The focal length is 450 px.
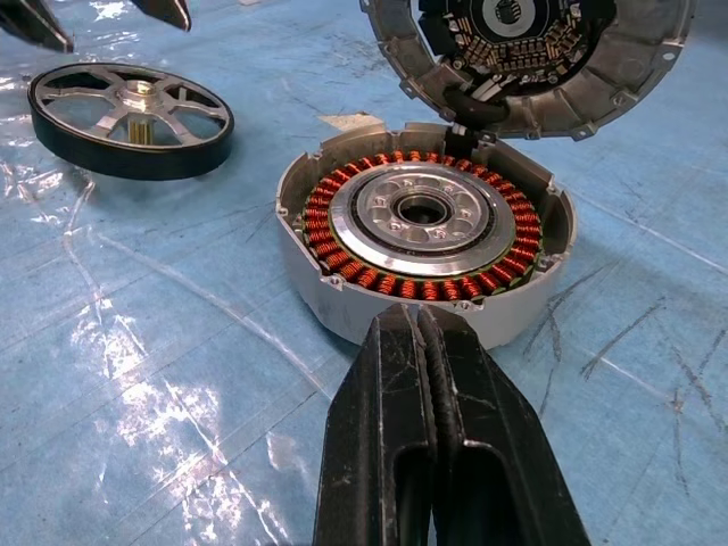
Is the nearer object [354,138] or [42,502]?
[42,502]

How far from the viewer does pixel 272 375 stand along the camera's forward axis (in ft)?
0.459

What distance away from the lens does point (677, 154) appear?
0.228m

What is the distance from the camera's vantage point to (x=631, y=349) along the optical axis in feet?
0.478

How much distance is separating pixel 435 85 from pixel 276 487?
14.3cm

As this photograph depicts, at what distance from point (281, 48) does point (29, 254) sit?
22.7 cm

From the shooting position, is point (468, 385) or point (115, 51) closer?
point (468, 385)

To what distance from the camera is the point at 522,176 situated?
6.44 inches

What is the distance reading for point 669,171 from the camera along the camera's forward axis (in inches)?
8.54

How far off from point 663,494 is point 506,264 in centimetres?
7.1

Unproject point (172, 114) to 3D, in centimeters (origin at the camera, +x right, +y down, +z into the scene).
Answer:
(-9.1, -7.7, 21.4)

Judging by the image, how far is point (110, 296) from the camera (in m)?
0.160

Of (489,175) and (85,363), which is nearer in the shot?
(85,363)

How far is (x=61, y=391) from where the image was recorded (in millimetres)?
134

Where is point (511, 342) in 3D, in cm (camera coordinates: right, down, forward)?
(4.9, 2.2, 14.8)

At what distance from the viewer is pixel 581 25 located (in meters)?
0.126

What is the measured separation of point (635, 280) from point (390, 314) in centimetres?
12.4

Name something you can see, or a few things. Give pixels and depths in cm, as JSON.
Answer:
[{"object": "motor housing", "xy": [424, 233], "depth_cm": 14.3}]
